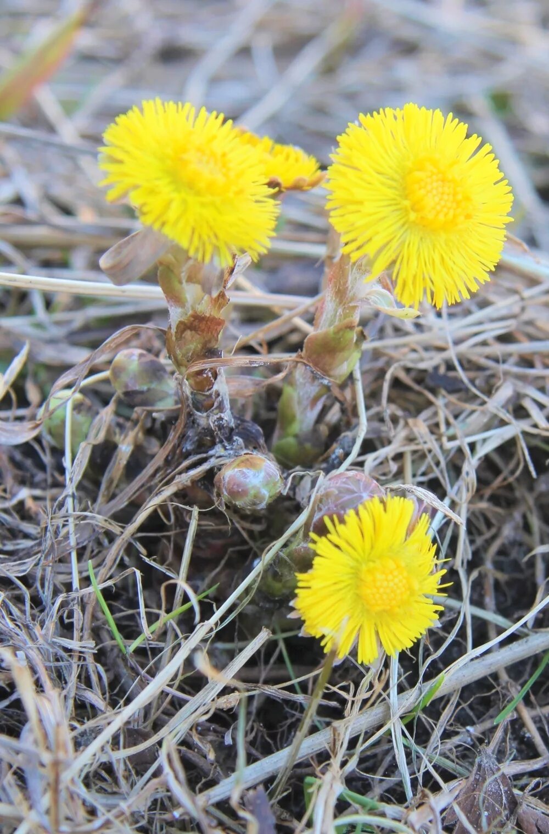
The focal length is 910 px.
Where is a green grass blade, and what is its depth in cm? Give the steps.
Location: (168, 618)
Endpoints: (127, 650), (218, 582)
Size in the image = √((218 − 127)² + (650 − 582)²) = 114 px
Real size ≈ 1.7 cm
Distance from the camera = focal length × real size ÷ size in the image = 910 × 1.7 ÷ 114 = 13.6 cm
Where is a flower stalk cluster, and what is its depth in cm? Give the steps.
Location: (320, 367)
Endpoints: (286, 465), (352, 265)
Size in the image = √((352 − 286)² + (465 − 265)²) = 211 px
Real size ≈ 3.4 cm
Distance from the camera = focal length × real size ÷ size in the image = 910 × 3.4 ÷ 211 = 14.7 cm
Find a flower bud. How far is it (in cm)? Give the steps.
Location: (341, 497)
Endpoints: (306, 529), (373, 478)
Size in the image = √((373 − 306)² + (529 − 478)²) = 84 px
Real size ≈ 1.2 cm
Distance from the camera = focal length × real size ÷ size in the image = 910 × 1.2 ÷ 84 = 13.0 cm
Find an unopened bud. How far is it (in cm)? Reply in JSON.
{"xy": [249, 482], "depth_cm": 13.2}
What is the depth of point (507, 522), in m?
0.164
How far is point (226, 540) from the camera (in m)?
0.151
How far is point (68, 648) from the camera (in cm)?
13.7
